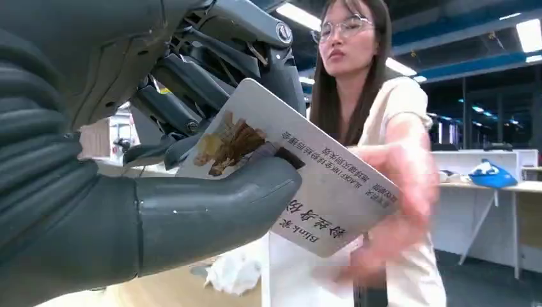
Distance of the spot at x=342, y=38 from the lens, in millimeters?
544mm
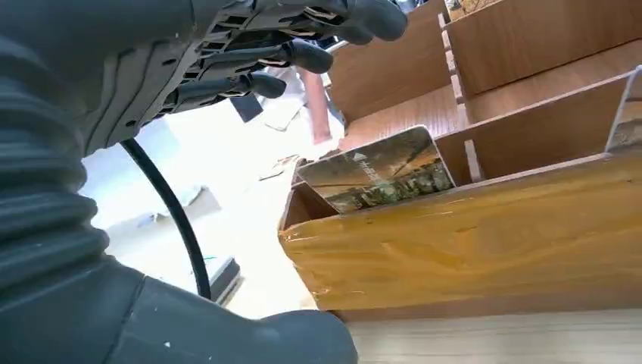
Distance of the spot at x=293, y=114 from the lens, in millimeters?
773mm
